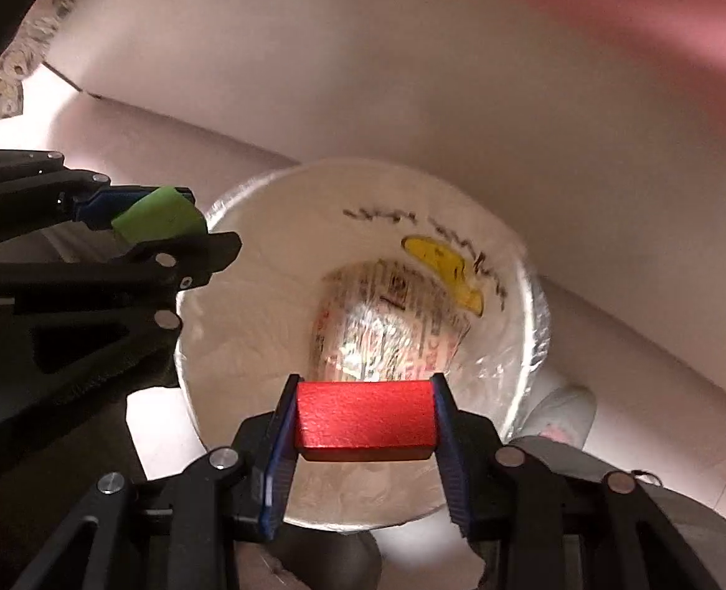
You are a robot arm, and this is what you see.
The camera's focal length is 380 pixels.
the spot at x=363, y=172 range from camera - 10.0 inches.
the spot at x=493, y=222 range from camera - 8.9 inches.
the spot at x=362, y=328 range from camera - 19.8 inches.
